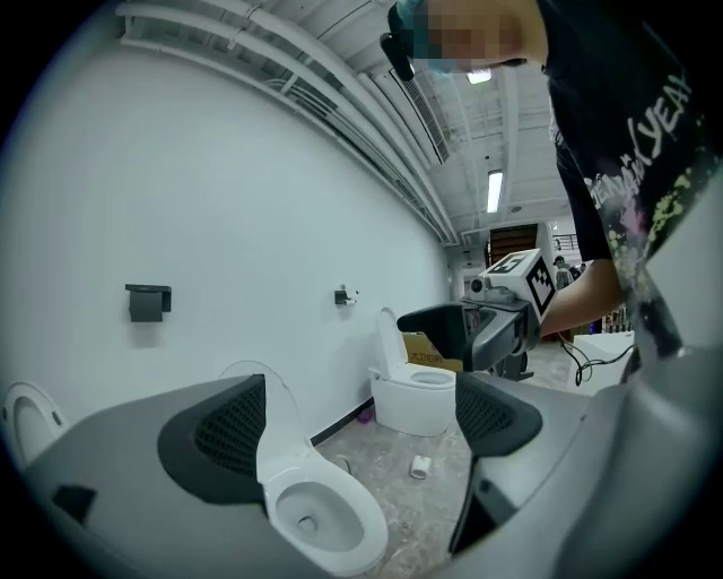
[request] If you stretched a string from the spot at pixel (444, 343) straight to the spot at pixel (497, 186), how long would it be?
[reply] about 2.8 m
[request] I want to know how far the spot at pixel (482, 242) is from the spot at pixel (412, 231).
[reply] about 3.1 m
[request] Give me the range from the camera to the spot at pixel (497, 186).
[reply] about 1.8 m
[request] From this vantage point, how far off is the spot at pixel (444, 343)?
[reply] about 0.2 m
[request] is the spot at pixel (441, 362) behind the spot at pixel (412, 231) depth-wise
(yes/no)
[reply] no
